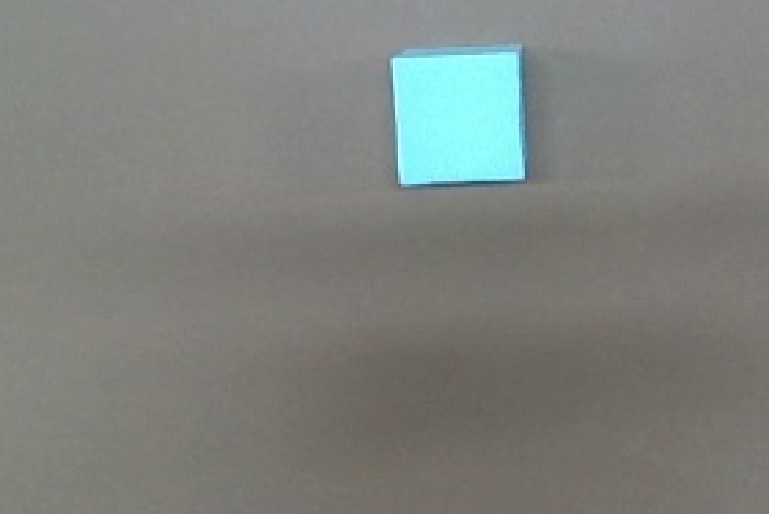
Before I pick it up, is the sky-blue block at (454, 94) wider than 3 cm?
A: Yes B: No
A

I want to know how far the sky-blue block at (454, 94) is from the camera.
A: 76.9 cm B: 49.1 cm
B

